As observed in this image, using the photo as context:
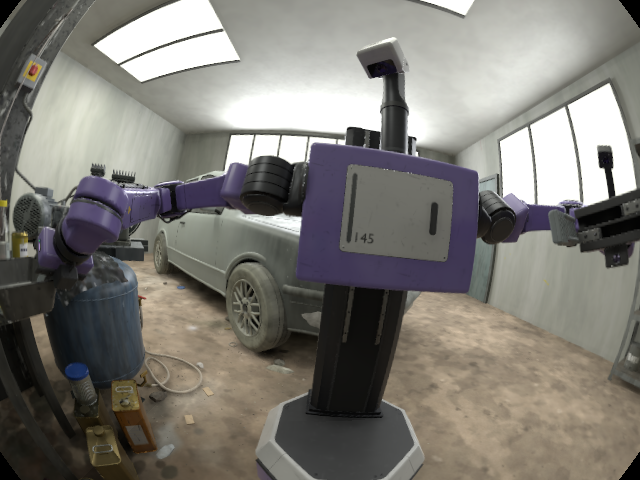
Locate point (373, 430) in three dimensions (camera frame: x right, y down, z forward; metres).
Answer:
(0.158, 0.564, 0.508)

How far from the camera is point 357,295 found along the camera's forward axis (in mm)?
568

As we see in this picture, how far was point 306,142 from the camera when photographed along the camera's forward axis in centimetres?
455.5

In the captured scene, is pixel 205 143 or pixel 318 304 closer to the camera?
pixel 318 304

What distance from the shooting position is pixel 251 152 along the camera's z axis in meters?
4.577

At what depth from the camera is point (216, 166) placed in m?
4.655

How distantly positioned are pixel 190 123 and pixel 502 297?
663.7cm

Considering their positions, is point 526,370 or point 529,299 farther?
point 529,299

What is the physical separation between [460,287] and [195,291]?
2617 millimetres

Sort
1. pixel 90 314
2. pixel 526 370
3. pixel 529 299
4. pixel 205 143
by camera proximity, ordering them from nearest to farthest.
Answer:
pixel 90 314 → pixel 526 370 → pixel 529 299 → pixel 205 143

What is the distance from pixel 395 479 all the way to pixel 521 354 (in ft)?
5.899

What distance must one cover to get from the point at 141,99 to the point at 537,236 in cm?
654.4

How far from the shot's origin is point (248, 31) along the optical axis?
168.3 centimetres

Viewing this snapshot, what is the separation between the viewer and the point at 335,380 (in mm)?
577

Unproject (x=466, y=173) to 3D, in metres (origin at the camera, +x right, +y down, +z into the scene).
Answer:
(0.278, -0.126, 0.365)

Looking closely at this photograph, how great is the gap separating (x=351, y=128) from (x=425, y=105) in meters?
3.204

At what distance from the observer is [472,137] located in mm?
3340

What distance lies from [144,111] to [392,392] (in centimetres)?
540.2

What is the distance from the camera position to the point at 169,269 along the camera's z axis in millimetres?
2632

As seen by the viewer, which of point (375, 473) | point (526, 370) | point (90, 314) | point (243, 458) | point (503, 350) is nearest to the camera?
point (375, 473)

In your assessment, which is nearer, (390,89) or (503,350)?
(390,89)

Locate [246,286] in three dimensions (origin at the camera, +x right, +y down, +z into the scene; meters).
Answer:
(-0.455, 0.288, 1.363)

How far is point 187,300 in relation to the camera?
6.546 ft
